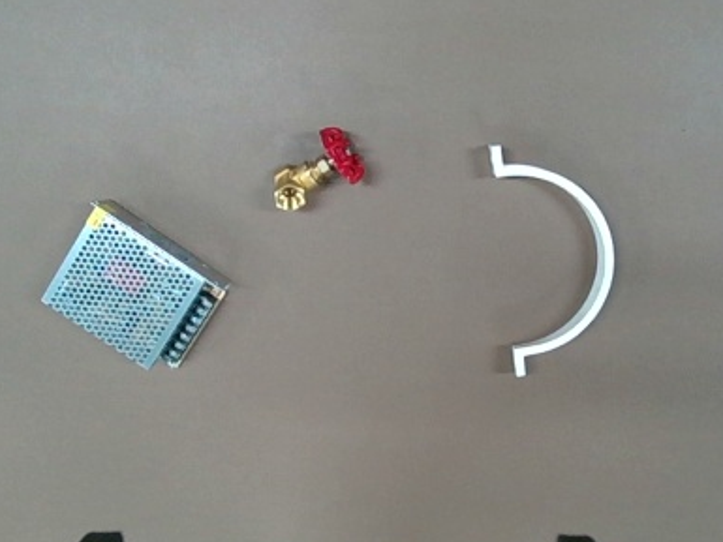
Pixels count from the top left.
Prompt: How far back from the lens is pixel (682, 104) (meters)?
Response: 0.597 m

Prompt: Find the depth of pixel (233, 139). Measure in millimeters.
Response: 630 mm

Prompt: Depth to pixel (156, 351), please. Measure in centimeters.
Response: 64.0 cm

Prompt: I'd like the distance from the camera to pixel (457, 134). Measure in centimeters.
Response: 61.5 cm

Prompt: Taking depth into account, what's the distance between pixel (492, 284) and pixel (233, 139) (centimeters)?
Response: 25.5 cm

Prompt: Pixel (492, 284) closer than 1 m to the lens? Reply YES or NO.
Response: YES

